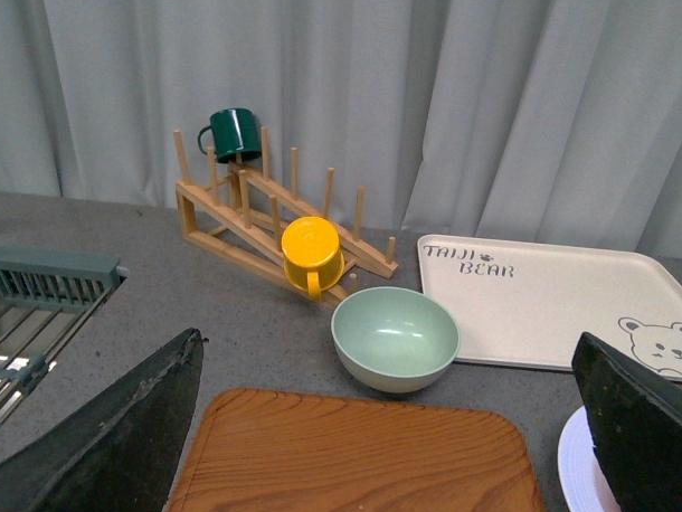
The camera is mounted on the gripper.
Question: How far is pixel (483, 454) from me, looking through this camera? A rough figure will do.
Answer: 0.40 m

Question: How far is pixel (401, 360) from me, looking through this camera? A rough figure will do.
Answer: 0.50 m

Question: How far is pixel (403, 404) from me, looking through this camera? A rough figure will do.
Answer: 0.44 m

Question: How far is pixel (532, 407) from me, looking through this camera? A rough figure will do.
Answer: 0.46 m

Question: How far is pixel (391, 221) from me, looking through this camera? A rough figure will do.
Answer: 0.76 m

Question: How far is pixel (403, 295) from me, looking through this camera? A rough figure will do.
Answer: 0.52 m

